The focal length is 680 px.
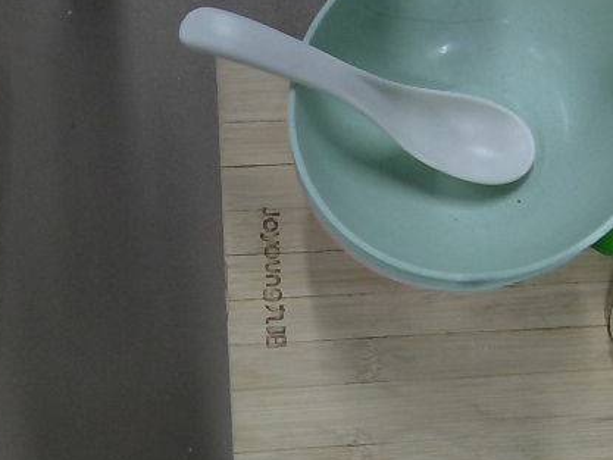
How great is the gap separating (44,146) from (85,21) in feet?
0.226

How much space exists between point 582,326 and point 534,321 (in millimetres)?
26

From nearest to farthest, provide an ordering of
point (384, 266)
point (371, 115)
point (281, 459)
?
point (384, 266) → point (371, 115) → point (281, 459)

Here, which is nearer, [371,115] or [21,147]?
[371,115]

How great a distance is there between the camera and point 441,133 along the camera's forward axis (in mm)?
280

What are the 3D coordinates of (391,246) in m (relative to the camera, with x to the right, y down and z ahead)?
(0.032, 0.006, 0.258)

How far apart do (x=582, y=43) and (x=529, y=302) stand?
0.137m

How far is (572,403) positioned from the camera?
1.122 ft

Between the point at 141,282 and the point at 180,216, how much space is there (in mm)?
39

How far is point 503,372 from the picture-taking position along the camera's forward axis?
0.343 meters

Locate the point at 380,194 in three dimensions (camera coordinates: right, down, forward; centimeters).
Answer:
(3.1, -1.5, 28.4)

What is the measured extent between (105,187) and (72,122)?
0.124 ft

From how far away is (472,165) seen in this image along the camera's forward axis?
0.281m

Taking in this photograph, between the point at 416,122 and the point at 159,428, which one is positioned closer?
the point at 416,122

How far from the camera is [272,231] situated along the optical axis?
0.346 metres

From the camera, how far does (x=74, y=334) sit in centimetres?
35.1

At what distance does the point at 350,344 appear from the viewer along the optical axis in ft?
1.125

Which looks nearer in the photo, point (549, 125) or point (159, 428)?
point (549, 125)

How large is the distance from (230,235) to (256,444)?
106 millimetres

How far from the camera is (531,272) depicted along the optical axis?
23.3 cm

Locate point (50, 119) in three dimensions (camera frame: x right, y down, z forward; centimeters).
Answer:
(-13.2, -5.7, 35.9)

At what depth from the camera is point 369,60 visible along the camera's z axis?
284 millimetres

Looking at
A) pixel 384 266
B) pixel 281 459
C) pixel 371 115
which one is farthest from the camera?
pixel 281 459
